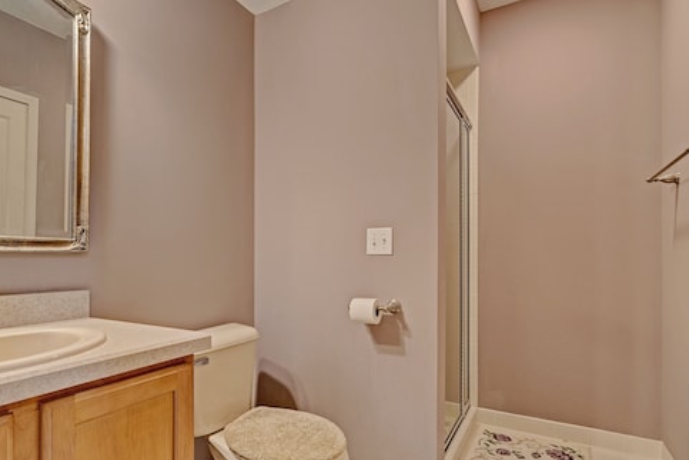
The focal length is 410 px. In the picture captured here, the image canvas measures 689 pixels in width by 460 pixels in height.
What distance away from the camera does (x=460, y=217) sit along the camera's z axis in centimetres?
240

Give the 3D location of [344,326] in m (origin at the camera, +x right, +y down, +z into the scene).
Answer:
(-0.01, 0.43, 1.80)

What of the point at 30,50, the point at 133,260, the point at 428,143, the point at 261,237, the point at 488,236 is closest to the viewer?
the point at 30,50

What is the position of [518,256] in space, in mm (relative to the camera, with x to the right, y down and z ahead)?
(1027, 168, 2537)

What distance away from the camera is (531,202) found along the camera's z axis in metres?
2.53

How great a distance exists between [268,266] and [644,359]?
6.60ft

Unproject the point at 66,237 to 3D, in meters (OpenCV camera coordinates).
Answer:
(-0.88, 0.03, 1.21)

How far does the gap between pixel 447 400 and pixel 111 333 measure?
1.63 m

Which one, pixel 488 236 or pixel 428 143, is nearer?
pixel 428 143

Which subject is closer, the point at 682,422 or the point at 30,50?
the point at 30,50

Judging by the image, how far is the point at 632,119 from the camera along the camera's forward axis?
92.2 inches

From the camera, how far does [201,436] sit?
4.85 ft

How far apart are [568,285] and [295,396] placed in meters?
1.65

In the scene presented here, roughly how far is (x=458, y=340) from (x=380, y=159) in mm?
1182

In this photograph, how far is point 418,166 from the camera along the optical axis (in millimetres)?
1705

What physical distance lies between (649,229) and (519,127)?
34.1 inches

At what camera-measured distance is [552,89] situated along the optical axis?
2.52 meters

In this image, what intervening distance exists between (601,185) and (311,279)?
1686mm

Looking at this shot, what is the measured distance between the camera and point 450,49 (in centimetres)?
248

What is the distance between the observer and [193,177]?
5.49 feet

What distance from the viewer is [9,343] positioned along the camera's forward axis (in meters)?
0.94

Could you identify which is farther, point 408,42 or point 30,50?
point 408,42

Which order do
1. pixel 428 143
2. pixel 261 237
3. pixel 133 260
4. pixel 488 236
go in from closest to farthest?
pixel 133 260 < pixel 428 143 < pixel 261 237 < pixel 488 236
